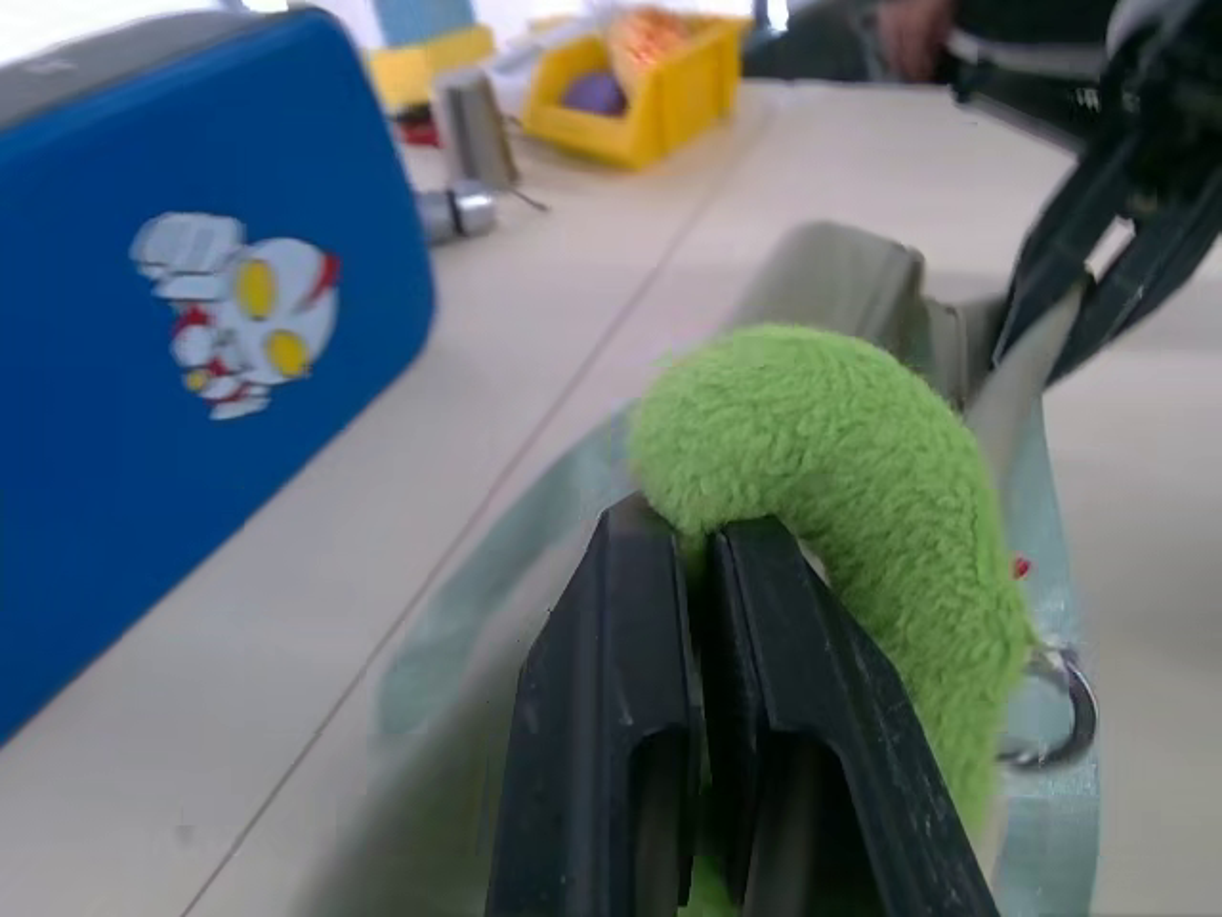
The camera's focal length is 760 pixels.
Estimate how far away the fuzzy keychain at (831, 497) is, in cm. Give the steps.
True span: about 5.2 cm
Edges: (684, 357), (1023, 680)
Span in the image = sqrt((1023 - 684)^2 + (680 - 357)^2) = 468 px
Distance = focal length * true span / span in the image = 760 * 5.2 / 468 = 8.4 cm
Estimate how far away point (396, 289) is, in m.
0.41
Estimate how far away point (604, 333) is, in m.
0.44
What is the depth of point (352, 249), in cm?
37.2
